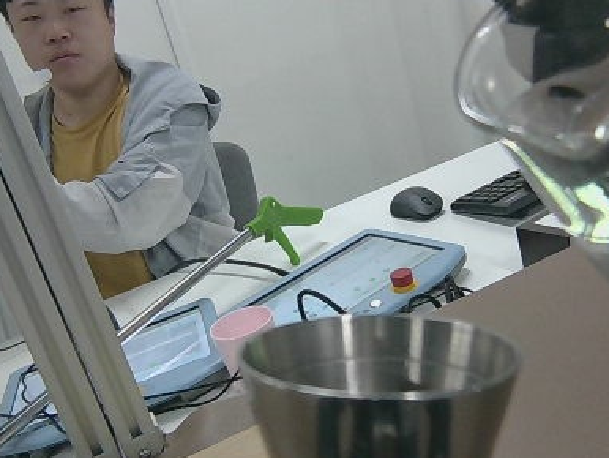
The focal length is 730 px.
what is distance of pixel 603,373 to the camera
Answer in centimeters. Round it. About 55cm.
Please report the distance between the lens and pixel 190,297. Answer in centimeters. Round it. About 112cm.
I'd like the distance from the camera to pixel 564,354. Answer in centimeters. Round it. About 58cm.
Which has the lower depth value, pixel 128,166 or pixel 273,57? Pixel 128,166.
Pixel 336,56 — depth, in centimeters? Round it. About 269cm.
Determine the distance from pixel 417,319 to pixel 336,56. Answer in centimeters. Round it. About 258cm.
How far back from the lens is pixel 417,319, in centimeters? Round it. About 20cm.
